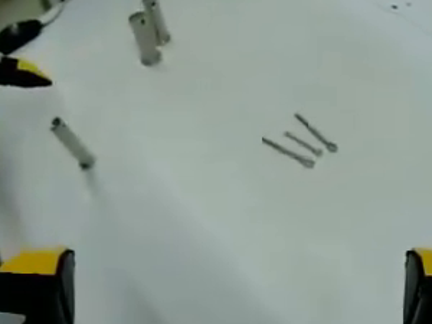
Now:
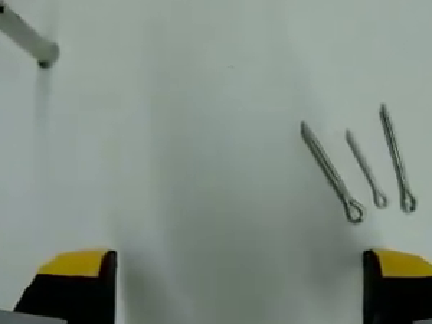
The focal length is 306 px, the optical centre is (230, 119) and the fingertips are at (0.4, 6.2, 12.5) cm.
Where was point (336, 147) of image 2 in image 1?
[283, 139]
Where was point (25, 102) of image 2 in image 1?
[80, 193]
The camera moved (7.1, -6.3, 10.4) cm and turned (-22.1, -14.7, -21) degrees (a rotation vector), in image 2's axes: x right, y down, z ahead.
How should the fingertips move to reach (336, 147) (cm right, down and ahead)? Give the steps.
Same point in image 1: (283, 139)
Lens distortion: small
Without the rotation = (283, 139) rotated by (22.1, 14.7, 21) degrees = (383, 53)
Disparity in y = 53 − 147 = -94 px
Pixels from centre = 53 − 119 = -66 px
Depth = (focal length × move down − pixels from centre × move ahead) ÷ disparity = (306 × (-6.3) − (-66) × 10.4) ÷ (-94) = (-1927.8 − (-686.4)) ÷ (-94) = -1241.4 ÷ (-94) = 13.2 cm
Right of the camera ≈ 4.8 cm
Down from the camera ≈ 1.3 cm
From the fingertips = (right, down, depth) − fingertips = (4.8, 1.3, 13.2) − (0.4, 6.2, 12.5) = (4.4, -4.9, 0.7) cm
Would closing now pinch that exact spot? no
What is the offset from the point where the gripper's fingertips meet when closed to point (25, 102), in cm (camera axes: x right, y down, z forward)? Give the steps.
Same point in image 1: (80, 193)
Lens distortion: too large to triangulate
Depth by eye ≈ 17.2 cm
Right of the camera ≈ -13.8 cm
Down from the camera ≈ -1.1 cm
From the fingertips = (right, down, depth) − fingertips = (-13.8, -1.1, 17.2) − (0.4, 6.2, 12.5) = (-14.2, -7.3, 4.7) cm
Would closing now pinch that exact spot? no
